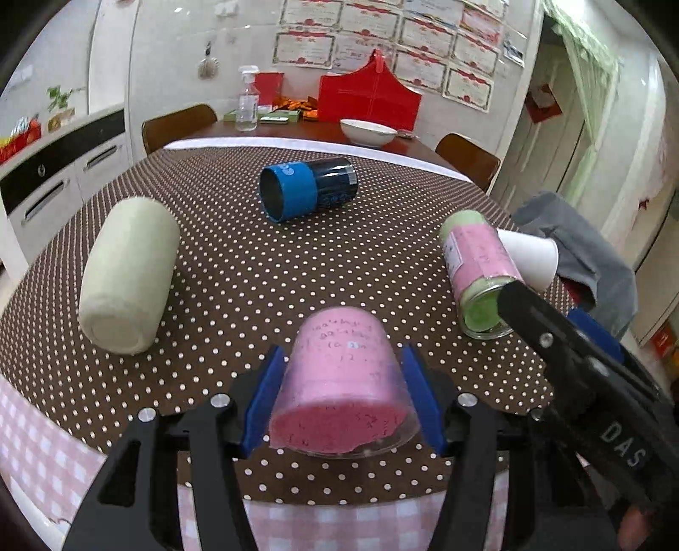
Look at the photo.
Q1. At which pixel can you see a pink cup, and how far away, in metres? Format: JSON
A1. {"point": [344, 399], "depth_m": 0.089}

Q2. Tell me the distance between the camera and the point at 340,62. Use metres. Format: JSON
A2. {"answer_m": 0.874}

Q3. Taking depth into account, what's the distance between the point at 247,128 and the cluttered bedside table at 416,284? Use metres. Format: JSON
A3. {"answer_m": null}

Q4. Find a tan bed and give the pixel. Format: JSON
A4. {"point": null}

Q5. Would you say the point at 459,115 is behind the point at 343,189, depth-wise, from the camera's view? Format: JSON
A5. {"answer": true}

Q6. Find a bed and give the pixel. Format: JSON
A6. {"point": null}

